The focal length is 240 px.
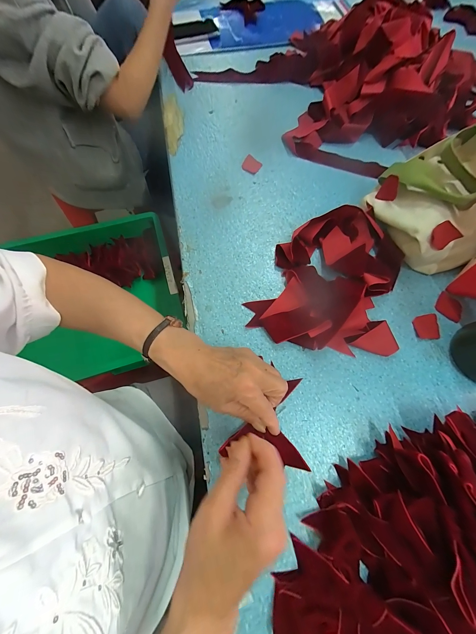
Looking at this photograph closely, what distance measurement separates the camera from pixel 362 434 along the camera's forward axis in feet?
0.94

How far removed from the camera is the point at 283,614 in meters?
0.22

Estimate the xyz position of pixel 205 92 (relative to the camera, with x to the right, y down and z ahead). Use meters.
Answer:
(-0.073, -0.499, 0.536)

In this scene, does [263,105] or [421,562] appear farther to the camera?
[263,105]

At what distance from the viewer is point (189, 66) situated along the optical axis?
0.57m

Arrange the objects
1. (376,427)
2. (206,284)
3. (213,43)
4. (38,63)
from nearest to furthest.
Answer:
(376,427) → (206,284) → (38,63) → (213,43)

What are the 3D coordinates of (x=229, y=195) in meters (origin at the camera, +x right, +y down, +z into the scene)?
(-0.014, -0.212, 0.421)

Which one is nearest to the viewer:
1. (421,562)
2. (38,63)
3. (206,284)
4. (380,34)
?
(421,562)

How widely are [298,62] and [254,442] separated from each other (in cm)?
79.6

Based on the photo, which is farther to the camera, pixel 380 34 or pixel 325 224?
pixel 380 34

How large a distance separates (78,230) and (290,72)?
62.8cm

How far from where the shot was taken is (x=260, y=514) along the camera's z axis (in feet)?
0.57

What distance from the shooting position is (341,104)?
500 millimetres

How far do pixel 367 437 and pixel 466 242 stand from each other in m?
0.30

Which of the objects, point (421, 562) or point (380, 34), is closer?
point (421, 562)

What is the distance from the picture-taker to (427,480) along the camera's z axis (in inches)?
8.81

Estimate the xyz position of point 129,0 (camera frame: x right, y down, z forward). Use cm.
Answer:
(-22.2, -64.7, 49.4)

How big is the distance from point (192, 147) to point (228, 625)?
24.42 inches

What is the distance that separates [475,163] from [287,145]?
29.4 cm

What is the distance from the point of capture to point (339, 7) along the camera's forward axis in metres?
0.67

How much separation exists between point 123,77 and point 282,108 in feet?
1.04

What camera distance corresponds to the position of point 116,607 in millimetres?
172

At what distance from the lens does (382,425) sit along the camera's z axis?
289 millimetres
